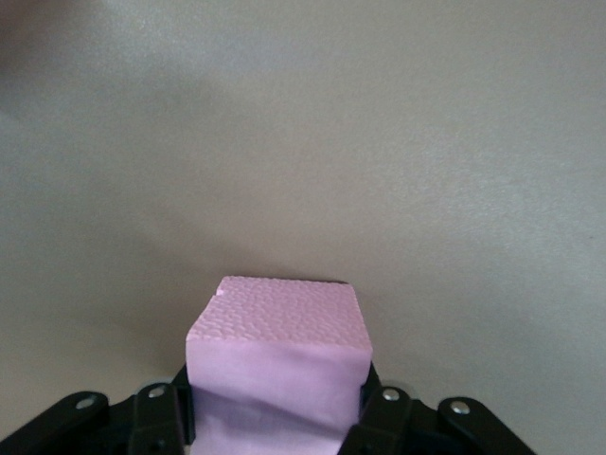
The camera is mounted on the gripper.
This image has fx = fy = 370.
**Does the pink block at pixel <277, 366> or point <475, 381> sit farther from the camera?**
Point <475, 381>

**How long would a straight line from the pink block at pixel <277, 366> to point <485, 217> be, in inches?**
4.5 inches

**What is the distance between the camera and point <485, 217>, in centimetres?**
16.7 centimetres

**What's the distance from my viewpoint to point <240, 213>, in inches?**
6.5 inches

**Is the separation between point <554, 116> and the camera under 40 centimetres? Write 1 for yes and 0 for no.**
1

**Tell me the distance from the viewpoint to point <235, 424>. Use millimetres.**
123 millimetres

